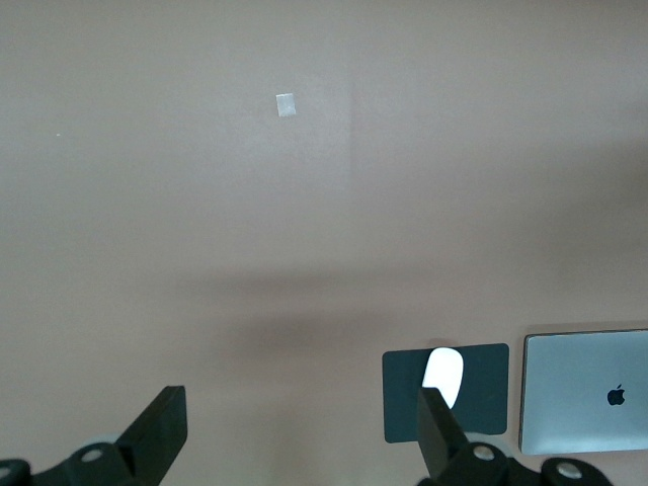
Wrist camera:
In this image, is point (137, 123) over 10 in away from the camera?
Yes.

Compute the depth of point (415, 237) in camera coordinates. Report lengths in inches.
23.6 in.

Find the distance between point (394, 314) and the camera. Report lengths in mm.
618 mm.

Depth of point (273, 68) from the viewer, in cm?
55.1 cm.

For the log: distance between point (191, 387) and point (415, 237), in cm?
42.6 cm.

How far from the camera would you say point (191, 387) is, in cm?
62.4 cm.

